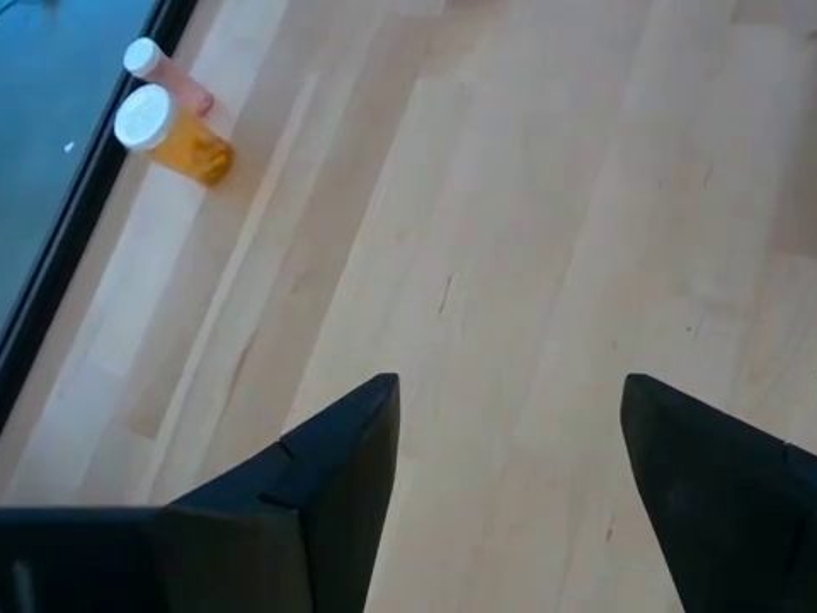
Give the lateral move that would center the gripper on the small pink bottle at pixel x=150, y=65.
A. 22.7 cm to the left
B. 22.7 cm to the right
A
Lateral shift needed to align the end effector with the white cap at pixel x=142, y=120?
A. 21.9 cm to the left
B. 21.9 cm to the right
A
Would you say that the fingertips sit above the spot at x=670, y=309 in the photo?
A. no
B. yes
A
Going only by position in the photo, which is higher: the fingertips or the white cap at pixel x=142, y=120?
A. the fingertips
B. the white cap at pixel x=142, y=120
B
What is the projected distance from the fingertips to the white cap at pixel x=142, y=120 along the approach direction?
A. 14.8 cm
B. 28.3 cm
B
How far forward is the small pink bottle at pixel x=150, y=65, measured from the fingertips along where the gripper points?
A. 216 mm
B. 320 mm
B
